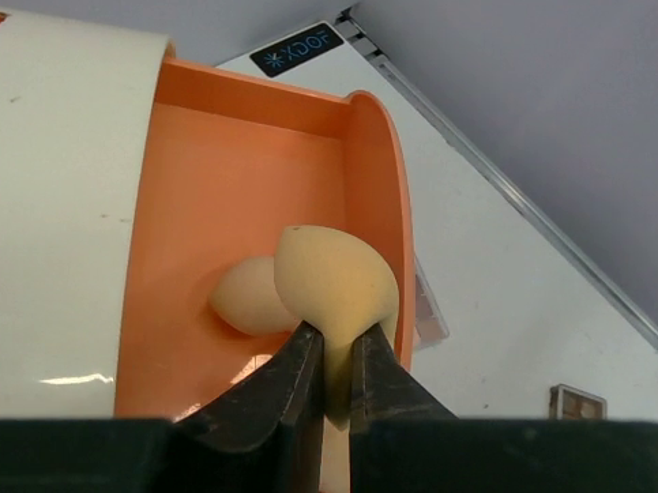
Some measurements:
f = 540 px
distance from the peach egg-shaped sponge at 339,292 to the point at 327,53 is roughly 491 mm
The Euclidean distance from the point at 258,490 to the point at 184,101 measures 239 mm.
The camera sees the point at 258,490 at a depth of 61 mm.
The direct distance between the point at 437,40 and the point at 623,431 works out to 614 mm.
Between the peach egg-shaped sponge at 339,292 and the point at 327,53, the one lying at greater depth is the point at 327,53.
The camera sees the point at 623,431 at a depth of 32 mm.
